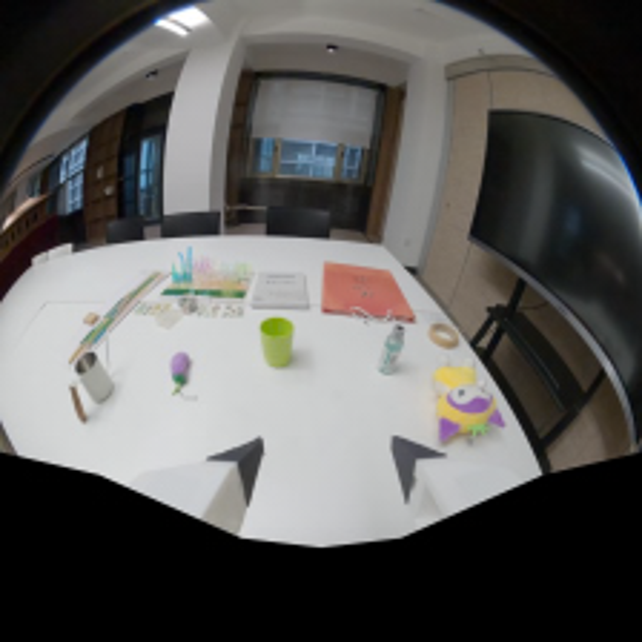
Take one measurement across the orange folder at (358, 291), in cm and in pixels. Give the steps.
Real span ≈ 28.4 cm
Endpoints: (321, 287), (401, 296)
Apparent span = √((401 − 321)² + (296 − 287)²) = 81 px
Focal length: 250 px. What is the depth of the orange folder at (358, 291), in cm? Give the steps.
Depth = focal length × real span / apparent span = 250 × 28.4 / 81 = 87.7 cm
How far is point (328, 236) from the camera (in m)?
1.78
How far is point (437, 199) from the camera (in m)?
2.39
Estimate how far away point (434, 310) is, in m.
0.83
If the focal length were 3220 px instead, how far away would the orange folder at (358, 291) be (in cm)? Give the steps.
Depth = focal length × real span / apparent span = 3220 × 28.4 / 81 = 1129.0 cm
